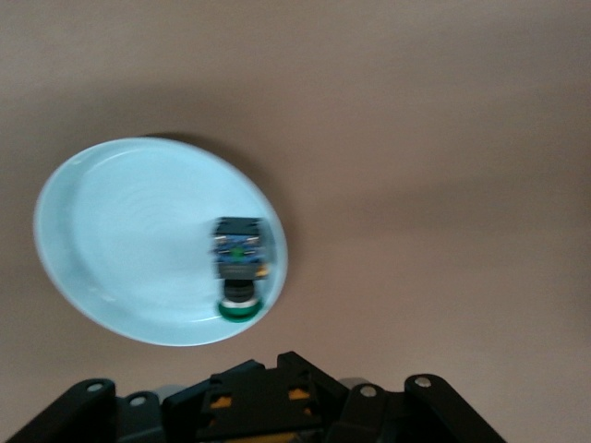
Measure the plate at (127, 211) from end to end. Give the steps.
Real size ≈ 18.6 cm
Opposite edges: (37, 200), (283, 282)
Size in pixels = sqrt((283 - 37)^2 + (282 - 200)^2) = 259 px
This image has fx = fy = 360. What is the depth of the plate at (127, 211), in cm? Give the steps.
Depth = focal length * real size / size in pixels = 360 * 18.6 / 259 = 25.9 cm
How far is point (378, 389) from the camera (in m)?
0.109
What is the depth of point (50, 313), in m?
0.320
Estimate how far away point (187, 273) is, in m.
0.300
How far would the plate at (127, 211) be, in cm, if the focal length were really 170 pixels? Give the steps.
Depth = focal length * real size / size in pixels = 170 * 18.6 / 259 = 12.2 cm
